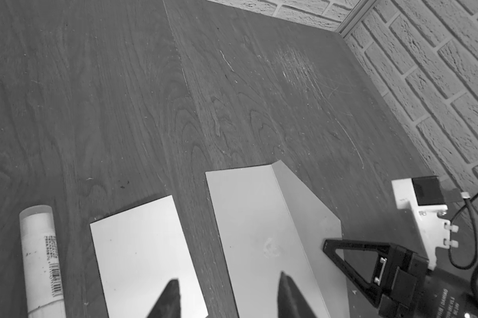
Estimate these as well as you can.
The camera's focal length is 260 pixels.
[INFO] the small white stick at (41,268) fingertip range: 21.2 cm
